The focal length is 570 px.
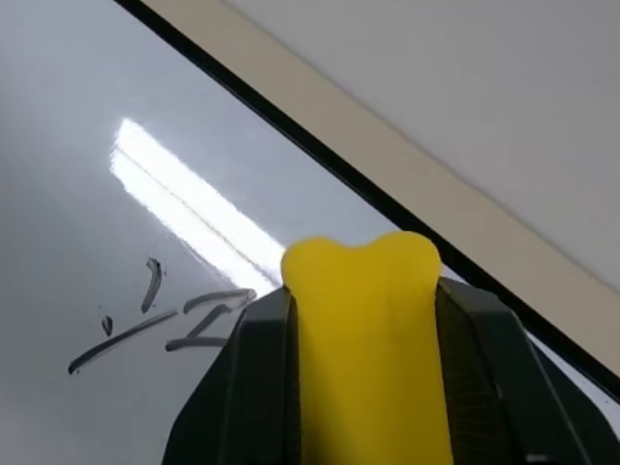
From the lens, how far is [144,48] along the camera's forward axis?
0.147 meters

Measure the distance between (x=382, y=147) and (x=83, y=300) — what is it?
3.08 inches

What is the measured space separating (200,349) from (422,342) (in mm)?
51

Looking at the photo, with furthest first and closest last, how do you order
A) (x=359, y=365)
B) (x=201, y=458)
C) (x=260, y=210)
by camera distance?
(x=260, y=210)
(x=359, y=365)
(x=201, y=458)

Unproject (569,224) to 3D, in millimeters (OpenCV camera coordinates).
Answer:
(61, -2, 134)

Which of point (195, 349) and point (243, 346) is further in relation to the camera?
point (195, 349)

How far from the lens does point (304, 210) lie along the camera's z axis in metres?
0.132

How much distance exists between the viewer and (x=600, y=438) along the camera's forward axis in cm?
6.4

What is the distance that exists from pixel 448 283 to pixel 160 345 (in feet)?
0.207

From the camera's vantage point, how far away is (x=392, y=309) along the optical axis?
9.6 cm

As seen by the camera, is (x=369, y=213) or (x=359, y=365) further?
(x=369, y=213)

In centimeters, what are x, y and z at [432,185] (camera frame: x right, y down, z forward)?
(2.9, -1.1, 13.6)

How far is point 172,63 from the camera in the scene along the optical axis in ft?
0.478

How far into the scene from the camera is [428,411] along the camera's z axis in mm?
89

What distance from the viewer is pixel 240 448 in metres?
0.062

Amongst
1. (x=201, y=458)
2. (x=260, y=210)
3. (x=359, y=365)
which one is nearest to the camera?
(x=201, y=458)

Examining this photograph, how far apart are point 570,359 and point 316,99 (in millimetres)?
84

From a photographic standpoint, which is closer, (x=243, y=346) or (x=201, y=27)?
(x=243, y=346)

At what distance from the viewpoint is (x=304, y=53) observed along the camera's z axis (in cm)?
14.9

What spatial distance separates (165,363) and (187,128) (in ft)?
0.186

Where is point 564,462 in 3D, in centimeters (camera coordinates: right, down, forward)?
(2.8, 2.5, 6.0)

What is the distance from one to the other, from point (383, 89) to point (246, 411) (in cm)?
10.2

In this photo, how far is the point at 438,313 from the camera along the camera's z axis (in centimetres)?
9.5
